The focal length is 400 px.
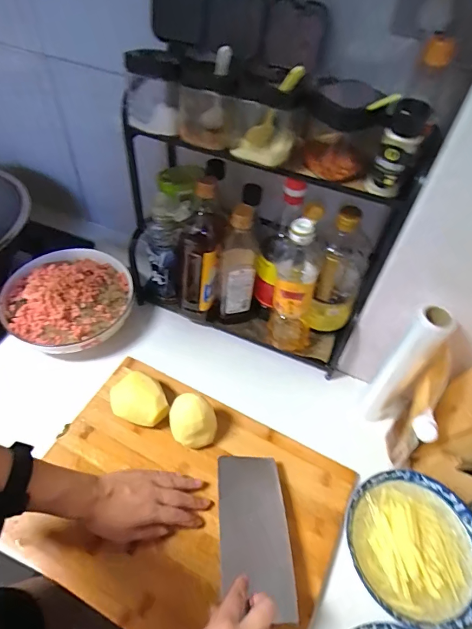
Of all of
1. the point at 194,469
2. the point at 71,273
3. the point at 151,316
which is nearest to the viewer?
the point at 194,469

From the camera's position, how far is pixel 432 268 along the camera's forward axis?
0.469m

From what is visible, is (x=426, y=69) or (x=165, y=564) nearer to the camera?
(x=426, y=69)

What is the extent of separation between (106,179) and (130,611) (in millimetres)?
807

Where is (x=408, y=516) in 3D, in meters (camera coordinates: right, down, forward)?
(0.228, 0.266, 0.525)

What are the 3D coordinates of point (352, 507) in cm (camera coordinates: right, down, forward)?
(15.5, 25.7, 53.0)

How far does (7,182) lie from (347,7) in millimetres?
638

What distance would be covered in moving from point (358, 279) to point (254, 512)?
0.376m

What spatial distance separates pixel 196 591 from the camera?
488 millimetres

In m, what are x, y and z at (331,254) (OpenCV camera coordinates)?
(0.141, -0.088, 0.586)

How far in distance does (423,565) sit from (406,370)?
0.795ft

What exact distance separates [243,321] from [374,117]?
42.0cm

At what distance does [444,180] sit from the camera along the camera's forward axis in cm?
38.9

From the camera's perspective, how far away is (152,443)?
1.965ft

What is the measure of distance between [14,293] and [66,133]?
1.814 feet

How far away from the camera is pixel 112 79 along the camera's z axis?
0.640 metres

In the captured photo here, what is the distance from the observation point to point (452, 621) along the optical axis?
0.461m

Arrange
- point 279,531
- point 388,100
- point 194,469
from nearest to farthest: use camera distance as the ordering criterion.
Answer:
point 388,100, point 279,531, point 194,469

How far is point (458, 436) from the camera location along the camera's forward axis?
48.3 cm

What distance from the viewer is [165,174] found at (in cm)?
67.3

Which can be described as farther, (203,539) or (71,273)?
(71,273)

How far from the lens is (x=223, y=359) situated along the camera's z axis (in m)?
0.762
